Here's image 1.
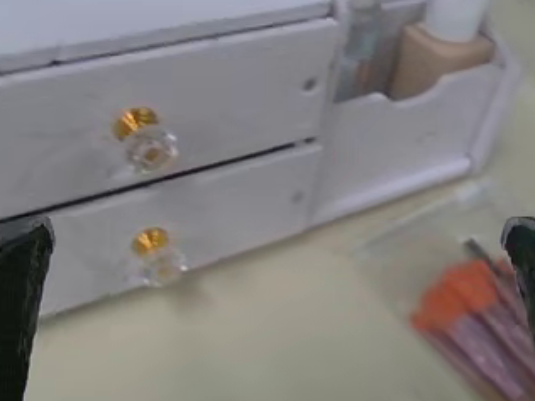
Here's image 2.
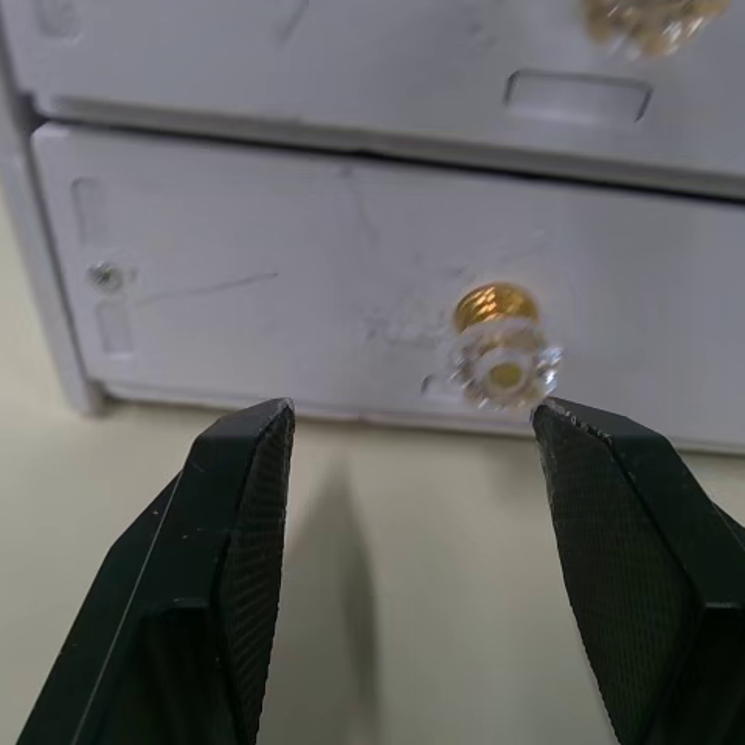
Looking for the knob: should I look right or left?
Right.
